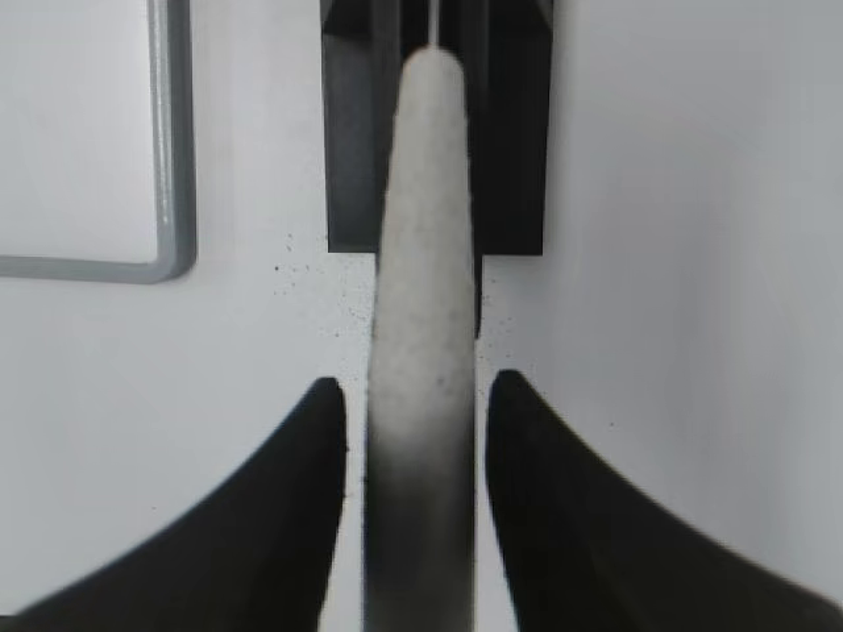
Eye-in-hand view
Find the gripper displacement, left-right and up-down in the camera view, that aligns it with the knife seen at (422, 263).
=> 1 millimetre right and 37 millimetres up.
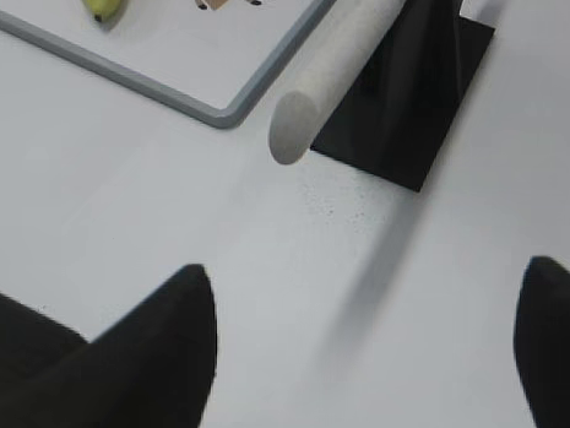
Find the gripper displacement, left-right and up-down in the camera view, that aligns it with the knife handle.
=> 8 millimetres left and 24 millimetres up.
